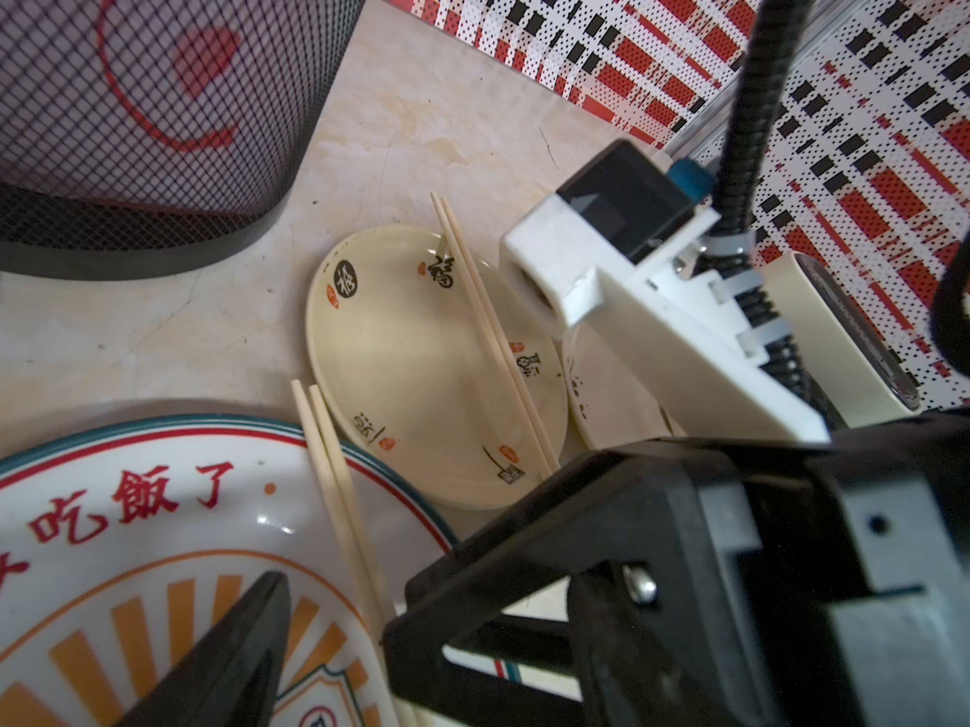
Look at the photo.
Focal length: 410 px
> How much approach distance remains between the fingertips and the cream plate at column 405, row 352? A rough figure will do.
Around 0.13m.
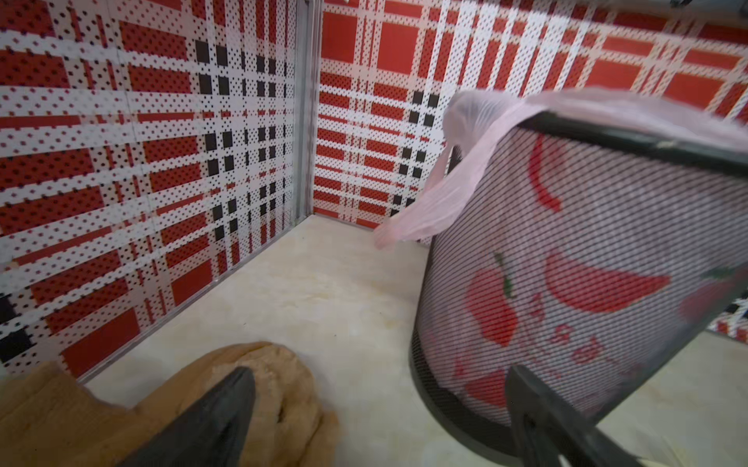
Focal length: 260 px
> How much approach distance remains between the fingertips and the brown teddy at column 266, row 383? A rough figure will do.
Around 0.05m.
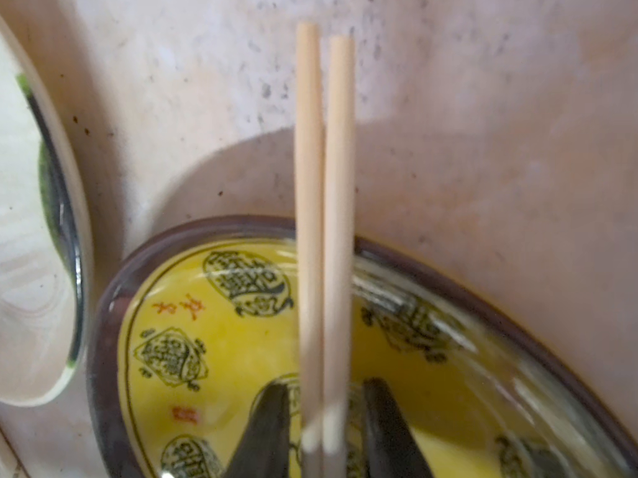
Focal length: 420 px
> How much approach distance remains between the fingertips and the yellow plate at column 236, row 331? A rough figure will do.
Around 0.02m.
